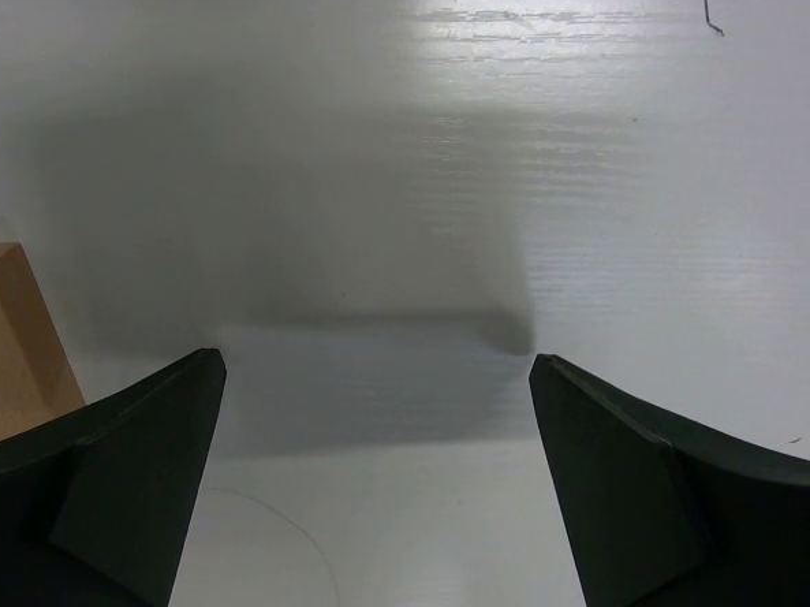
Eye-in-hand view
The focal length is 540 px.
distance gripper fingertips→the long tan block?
9.4cm

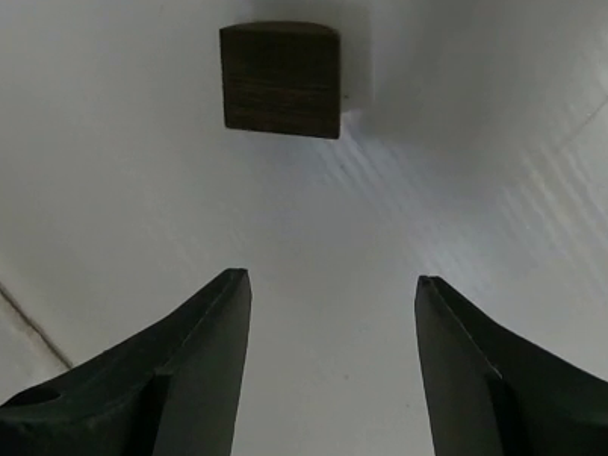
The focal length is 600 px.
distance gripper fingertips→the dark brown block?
6.2cm

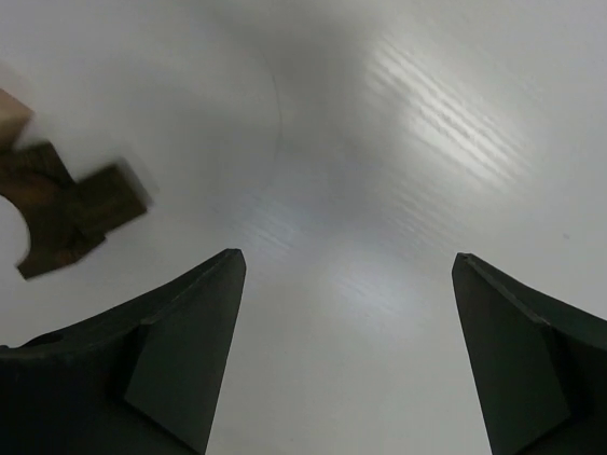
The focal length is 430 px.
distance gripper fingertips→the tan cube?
17.9cm

